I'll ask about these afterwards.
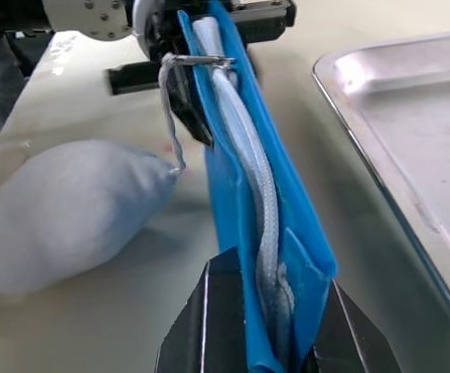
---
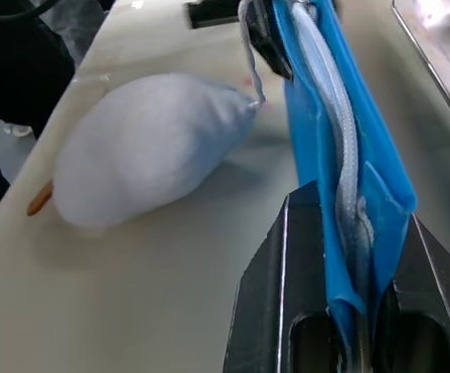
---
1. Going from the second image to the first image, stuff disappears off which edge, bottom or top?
Bottom
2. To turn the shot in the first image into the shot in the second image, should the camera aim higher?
No
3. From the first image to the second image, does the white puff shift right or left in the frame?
Right
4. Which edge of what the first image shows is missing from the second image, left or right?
Right
